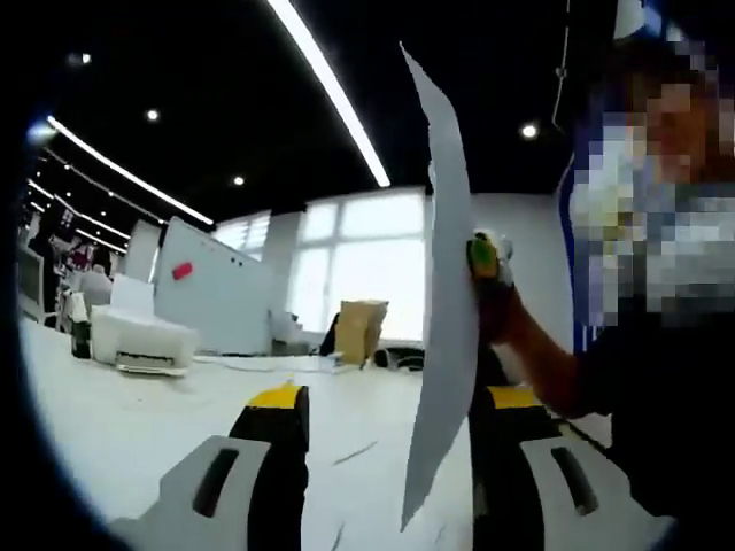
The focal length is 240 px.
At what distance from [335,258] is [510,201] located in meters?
2.153

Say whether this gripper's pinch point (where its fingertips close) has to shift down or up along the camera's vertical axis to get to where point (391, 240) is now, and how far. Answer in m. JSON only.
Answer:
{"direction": "up", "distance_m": 0.459}

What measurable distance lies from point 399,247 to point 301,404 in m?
2.612

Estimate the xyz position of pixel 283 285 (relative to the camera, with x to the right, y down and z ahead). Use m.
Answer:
(-1.426, 0.117, 3.076)

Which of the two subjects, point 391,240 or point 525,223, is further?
point 391,240

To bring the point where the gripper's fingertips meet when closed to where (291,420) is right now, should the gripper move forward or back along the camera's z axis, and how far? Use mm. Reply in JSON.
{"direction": "back", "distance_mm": 45}

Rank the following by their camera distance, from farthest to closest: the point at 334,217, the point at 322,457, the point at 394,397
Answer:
the point at 334,217
the point at 394,397
the point at 322,457

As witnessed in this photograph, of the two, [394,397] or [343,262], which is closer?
[394,397]

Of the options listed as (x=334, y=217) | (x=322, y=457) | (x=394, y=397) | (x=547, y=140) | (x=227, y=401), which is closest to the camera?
(x=322, y=457)

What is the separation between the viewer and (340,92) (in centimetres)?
158.1

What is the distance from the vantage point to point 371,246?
2.784 meters

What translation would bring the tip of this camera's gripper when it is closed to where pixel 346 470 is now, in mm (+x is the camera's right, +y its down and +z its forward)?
(-54, 208, 120)

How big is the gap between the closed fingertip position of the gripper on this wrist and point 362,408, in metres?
0.421

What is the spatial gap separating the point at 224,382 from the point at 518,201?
112.61 inches

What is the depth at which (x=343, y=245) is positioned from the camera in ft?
9.537

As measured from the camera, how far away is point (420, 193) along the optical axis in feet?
9.068

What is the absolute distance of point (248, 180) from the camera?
328.0 cm

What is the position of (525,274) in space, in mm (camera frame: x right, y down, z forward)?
(1359, -17, 2136)

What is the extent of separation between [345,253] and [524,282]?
2031 mm

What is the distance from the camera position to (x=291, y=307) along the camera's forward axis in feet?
9.698

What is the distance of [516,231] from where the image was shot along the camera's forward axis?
227.5cm

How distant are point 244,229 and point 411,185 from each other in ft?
9.781

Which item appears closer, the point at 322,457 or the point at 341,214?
the point at 322,457

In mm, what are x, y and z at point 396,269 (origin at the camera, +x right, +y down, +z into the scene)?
(92, -81, 2619)

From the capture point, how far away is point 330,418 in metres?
0.398

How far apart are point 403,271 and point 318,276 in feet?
3.525

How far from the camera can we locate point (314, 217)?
3.180 metres
